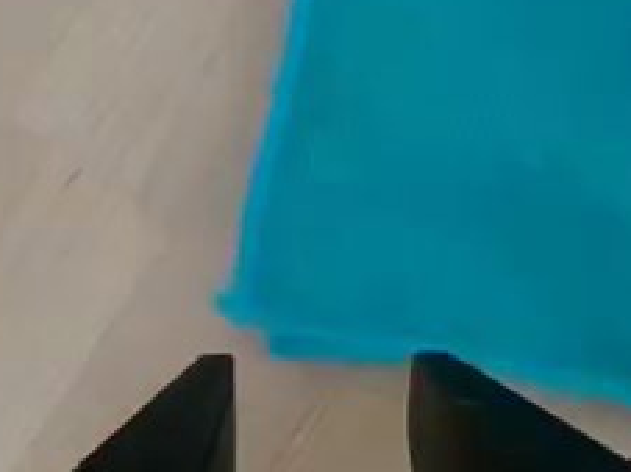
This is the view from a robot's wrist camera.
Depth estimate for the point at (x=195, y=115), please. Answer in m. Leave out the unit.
0.203
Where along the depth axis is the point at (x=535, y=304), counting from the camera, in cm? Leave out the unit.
19.8
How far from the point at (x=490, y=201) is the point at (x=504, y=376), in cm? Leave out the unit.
3.8
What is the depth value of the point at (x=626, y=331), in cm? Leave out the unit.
19.7
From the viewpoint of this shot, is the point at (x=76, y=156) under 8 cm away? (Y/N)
N.
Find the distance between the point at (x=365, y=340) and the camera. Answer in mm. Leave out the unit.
198
